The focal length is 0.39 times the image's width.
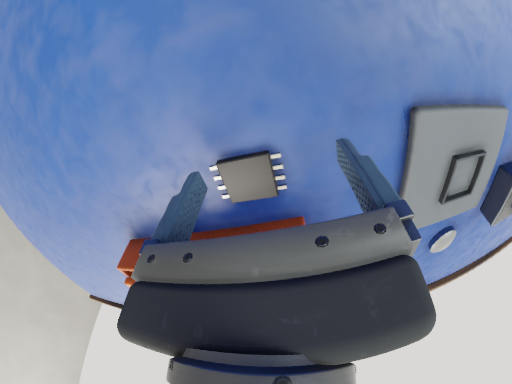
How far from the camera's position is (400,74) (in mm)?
114

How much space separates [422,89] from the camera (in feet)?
0.384

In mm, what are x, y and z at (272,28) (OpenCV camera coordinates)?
(12, -117, 107)

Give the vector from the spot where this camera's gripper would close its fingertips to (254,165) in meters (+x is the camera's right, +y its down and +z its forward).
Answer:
(-0.010, -0.002, 0.020)

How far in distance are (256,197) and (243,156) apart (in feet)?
0.152

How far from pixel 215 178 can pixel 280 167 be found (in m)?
0.064

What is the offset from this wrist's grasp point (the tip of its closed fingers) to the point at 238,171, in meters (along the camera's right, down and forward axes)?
(-0.024, 0.003, 0.025)

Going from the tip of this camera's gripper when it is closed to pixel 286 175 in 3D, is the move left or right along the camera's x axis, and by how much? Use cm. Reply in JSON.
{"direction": "right", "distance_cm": 2.1}

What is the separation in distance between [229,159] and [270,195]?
54mm

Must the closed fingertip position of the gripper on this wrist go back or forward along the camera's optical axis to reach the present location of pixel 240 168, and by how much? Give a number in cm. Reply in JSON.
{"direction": "forward", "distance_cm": 2.3}

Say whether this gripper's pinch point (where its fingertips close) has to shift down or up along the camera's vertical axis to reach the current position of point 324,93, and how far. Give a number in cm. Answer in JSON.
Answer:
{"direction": "up", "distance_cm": 5.7}

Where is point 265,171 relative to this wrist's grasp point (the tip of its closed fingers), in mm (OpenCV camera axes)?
(0, 3, 24)

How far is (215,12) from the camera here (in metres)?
0.099

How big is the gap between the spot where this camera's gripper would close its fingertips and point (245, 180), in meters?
0.037

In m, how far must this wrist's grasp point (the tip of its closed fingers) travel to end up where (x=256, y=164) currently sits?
0.021

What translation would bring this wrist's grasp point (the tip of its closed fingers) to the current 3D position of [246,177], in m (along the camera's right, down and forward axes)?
(-0.017, 0.008, 0.029)

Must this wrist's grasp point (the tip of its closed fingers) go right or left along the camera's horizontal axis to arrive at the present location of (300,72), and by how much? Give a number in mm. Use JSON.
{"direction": "right", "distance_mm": 25}

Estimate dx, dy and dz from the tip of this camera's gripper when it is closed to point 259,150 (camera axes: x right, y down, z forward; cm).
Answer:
(-0.5, -1.6, 2.0)

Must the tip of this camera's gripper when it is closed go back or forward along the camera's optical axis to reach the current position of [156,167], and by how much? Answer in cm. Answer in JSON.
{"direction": "forward", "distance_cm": 3.5}

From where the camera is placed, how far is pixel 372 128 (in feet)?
0.492
